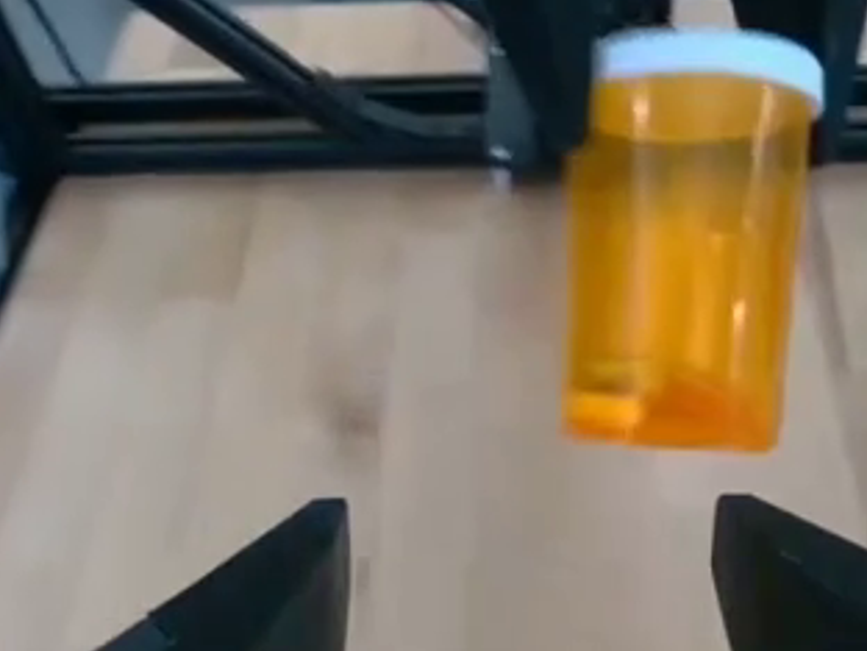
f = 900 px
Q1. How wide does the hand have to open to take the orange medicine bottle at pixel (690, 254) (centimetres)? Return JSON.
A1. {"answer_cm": 3.9}

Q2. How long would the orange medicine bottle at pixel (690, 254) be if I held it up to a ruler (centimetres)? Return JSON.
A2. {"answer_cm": 6.7}

